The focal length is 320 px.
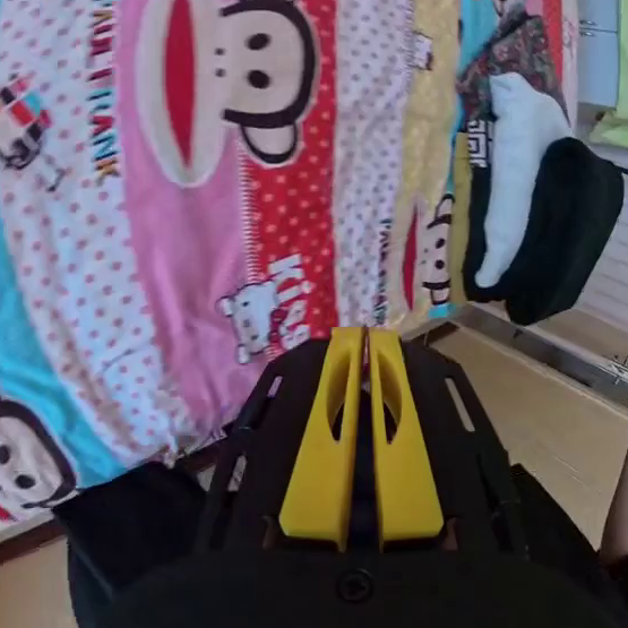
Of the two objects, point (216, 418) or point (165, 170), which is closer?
point (165, 170)

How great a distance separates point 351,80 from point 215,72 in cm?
12.2

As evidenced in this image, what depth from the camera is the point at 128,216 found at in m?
0.202

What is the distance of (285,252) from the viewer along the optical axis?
0.923 ft

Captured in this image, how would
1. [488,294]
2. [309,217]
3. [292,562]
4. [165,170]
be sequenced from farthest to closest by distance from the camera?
[488,294], [309,217], [165,170], [292,562]

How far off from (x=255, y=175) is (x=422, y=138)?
0.667ft

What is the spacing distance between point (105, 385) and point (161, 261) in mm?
108

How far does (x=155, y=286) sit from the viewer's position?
0.230 metres

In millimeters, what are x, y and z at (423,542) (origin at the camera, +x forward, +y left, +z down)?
(54, -21, 48)

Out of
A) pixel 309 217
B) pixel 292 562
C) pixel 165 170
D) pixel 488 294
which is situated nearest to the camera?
pixel 292 562

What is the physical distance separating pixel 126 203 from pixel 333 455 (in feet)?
0.705

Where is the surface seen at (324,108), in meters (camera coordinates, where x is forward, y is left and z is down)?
(0.247, -0.002, -0.177)

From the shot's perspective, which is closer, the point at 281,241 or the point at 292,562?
the point at 292,562

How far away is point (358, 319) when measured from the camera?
36.2 cm

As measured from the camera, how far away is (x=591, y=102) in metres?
0.746

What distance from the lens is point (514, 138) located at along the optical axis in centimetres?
29.5

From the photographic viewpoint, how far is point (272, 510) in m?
0.063

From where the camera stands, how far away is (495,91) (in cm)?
29.1

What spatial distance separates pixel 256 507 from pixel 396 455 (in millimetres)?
36

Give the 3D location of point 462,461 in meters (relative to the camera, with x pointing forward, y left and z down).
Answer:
(0.067, -0.035, 0.036)

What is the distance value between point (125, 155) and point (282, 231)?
0.140 meters

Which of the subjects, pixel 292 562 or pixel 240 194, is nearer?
pixel 292 562

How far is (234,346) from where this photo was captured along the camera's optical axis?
0.280 meters
